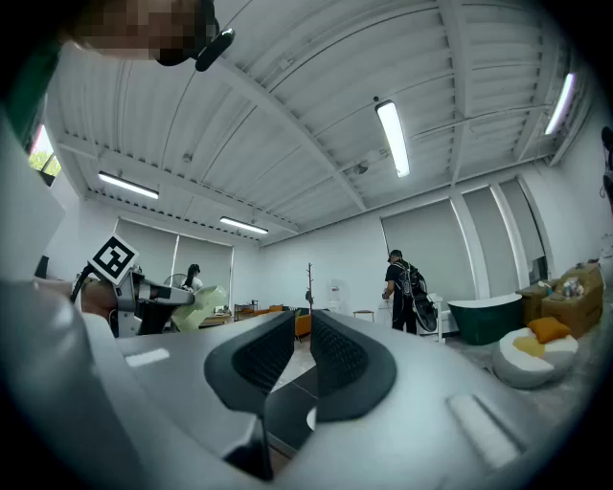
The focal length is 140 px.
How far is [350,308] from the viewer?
9.319ft

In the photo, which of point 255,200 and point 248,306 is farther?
point 248,306

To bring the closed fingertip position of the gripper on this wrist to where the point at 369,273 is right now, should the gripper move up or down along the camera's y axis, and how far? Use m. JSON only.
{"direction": "down", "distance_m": 0.640}

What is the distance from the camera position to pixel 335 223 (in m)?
3.586

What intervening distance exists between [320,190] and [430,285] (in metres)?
2.747

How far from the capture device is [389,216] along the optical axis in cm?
288.6

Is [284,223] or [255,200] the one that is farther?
[284,223]

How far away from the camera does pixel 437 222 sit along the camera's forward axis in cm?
226.1

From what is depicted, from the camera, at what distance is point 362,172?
170.1cm

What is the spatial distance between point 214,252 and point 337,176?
13.046 feet

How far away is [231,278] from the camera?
13.440 ft

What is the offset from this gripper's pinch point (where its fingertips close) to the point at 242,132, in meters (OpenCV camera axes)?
(-0.712, -1.331, 1.308)

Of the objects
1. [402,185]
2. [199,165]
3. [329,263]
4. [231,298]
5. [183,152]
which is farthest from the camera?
[231,298]

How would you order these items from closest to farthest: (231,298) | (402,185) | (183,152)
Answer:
1. (183,152)
2. (402,185)
3. (231,298)

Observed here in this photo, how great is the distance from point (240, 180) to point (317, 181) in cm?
128.2

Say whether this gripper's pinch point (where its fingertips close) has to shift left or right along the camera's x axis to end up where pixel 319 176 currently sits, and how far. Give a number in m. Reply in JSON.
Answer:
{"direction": "right", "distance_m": 0.269}

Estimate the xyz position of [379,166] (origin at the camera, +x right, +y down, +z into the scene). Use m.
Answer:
(1.221, -1.184, 2.014)

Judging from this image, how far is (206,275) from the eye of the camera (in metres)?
3.654

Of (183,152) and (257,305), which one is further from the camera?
(257,305)

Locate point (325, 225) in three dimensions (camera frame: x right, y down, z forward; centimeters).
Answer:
(53.9, -36.2, 354.7)

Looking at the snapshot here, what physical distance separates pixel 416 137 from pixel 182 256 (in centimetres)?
536.4

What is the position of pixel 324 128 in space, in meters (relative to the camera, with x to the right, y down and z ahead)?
(0.246, -1.317, 1.458)

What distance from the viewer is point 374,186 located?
2.489m

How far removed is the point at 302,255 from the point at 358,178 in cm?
244.1

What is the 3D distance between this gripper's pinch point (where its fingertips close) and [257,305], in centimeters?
481.1

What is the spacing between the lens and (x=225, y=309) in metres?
3.660

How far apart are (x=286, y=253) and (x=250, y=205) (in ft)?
6.304
